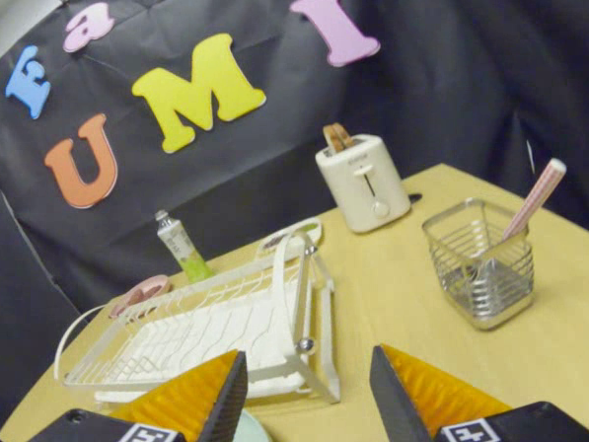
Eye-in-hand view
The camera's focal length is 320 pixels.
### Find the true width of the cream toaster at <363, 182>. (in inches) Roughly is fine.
5 inches.

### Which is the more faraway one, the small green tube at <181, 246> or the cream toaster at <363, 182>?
The small green tube.

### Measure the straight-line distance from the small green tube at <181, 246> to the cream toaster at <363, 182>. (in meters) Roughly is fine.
0.43 meters.

